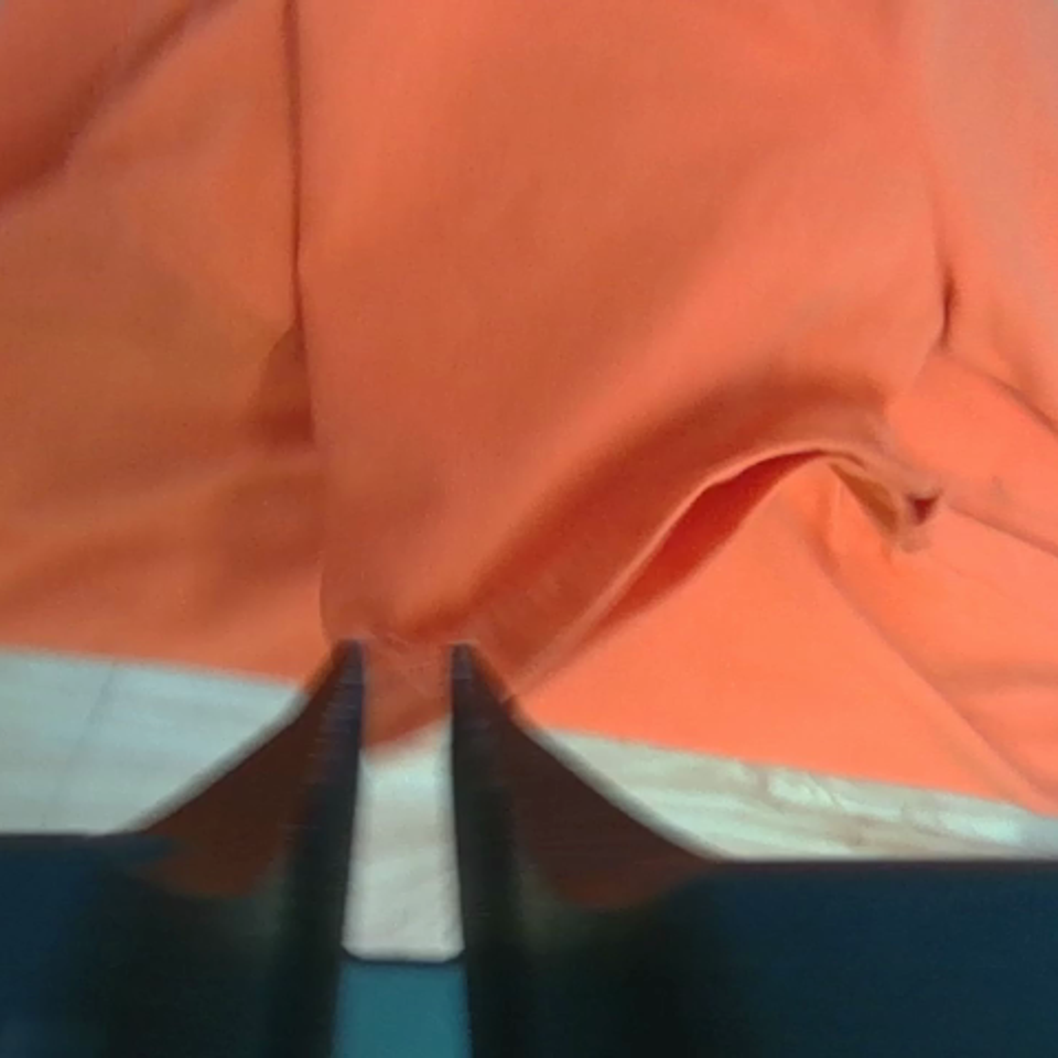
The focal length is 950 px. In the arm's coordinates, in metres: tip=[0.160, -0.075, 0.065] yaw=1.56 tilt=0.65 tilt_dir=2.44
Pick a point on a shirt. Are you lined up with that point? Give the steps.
Shirt: at (605, 287)
Going straight down, the gripper lands at: (281, 525)
Error right in the image ~ 0.067 m
Error up in the image ~ 0.047 m
Image right, in the arm's axes = (cos(yaw), sin(yaw)) = (cos(1.56), sin(1.56)) = (0.011, 1.000)
Image up, in the arm's axes = (-sin(yaw), cos(yaw)) = (-1.000, 0.011)
Move = error right * image right + error up * image up = 0.067 * (0.011, 1.000) + 0.047 * (-1.000, 0.011) = (-0.046, 0.068) m
Target = tip + move = (0.160, -0.075) + (-0.046, 0.068) = (0.114, -0.007) m
Distance to move = sqrt((-0.046)**2 + 0.068**2) = 0.082 m
Lined up (within 0.02 m)? 0.082 >= 0.02, so no
